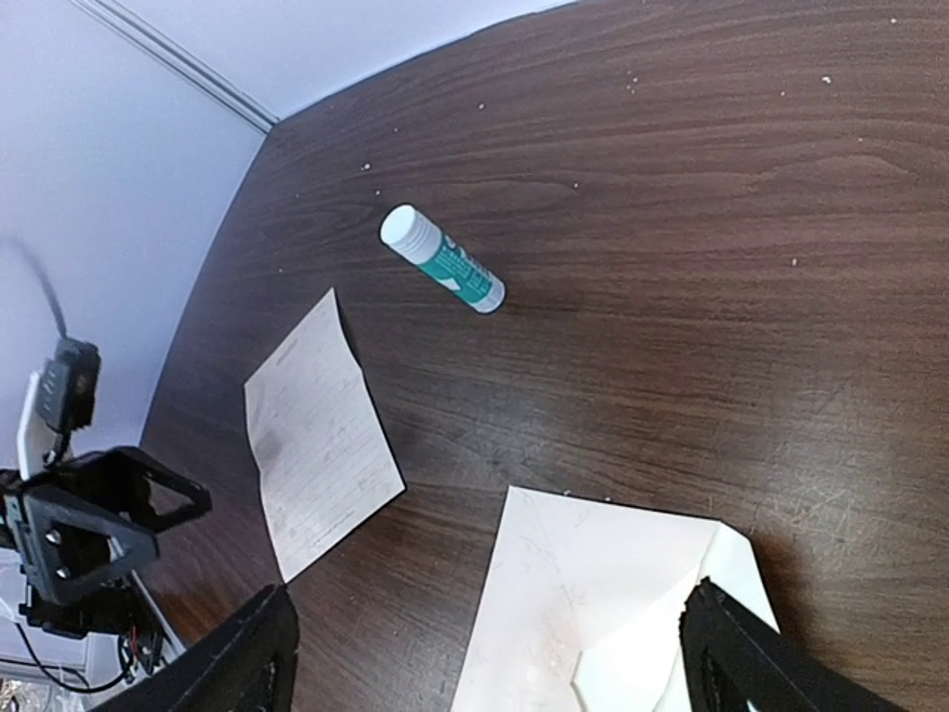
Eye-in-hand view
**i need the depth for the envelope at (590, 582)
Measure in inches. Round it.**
Looks like 8 inches.

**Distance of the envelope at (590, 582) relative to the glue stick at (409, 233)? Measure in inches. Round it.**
Best guess: 8 inches.

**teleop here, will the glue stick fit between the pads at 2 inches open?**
yes

